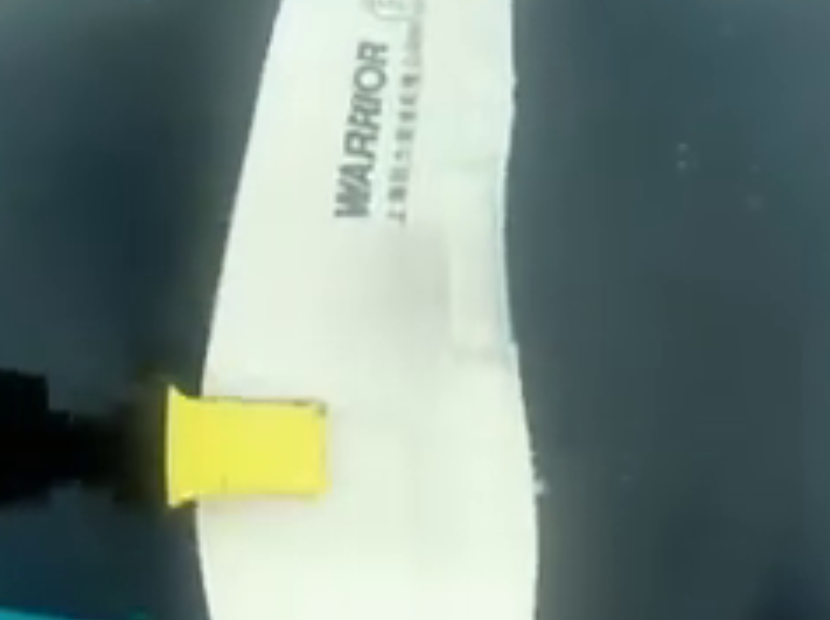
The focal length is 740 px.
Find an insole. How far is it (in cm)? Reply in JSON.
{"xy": [358, 362], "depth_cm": 17.7}
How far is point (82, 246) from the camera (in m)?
0.357
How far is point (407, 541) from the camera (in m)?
0.176
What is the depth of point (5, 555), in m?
0.379
